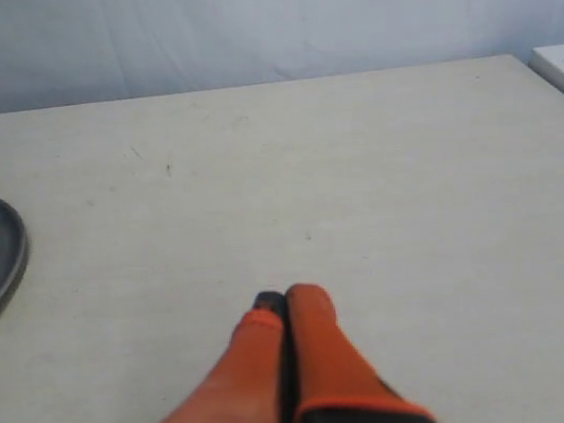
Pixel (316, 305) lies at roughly 107 mm from the camera.
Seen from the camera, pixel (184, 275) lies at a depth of 400 mm.
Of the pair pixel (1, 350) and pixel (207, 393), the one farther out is pixel (1, 350).
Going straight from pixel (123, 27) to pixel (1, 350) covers 419 mm.
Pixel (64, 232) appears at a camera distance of 451 mm.
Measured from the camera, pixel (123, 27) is 632 mm away.
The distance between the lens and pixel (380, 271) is 388 mm.
